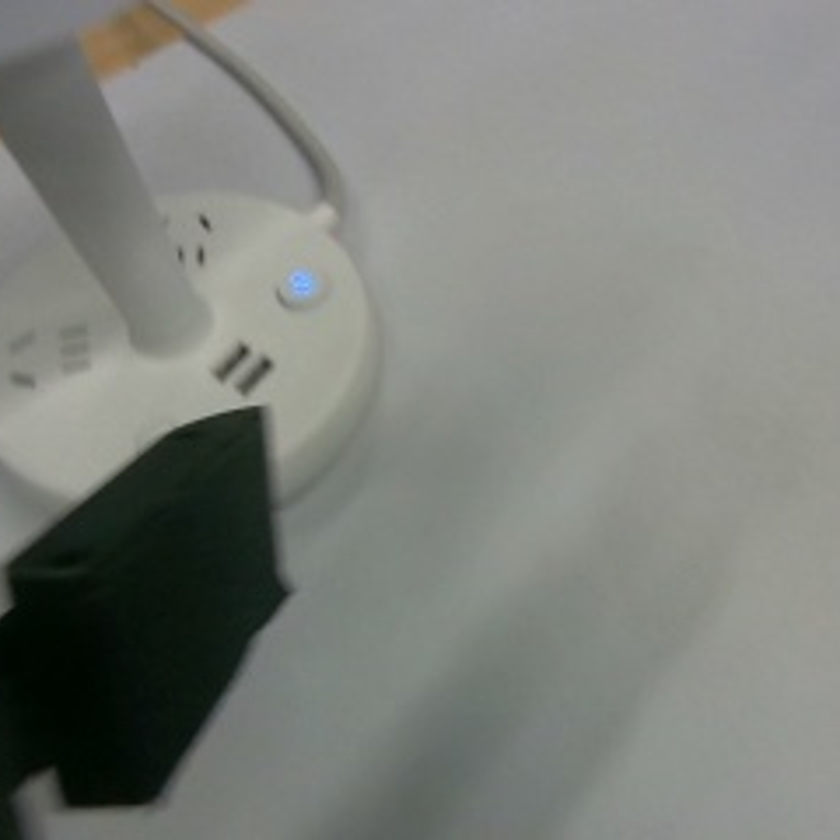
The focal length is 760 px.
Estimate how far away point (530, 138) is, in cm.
31.7
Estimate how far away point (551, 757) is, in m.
0.200
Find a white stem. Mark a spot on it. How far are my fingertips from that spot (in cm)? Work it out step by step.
Where the fingertips would meet: at (586, 470), depth ≈ 11.4 cm
White stem: at (40, 96), depth ≈ 14.7 cm
Ahead = object depth − fingertip depth = 14.7 − 11.4 = 3.3 cm
Right of the fingertips ≈ -10.3 cm
Down from the fingertips ≈ -7.1 cm
Straight-line distance = √(ahead² + right² + down²) = √(3.3² + (-10.3)² + (-7.1)²) = 12.9 cm
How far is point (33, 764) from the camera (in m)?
0.065
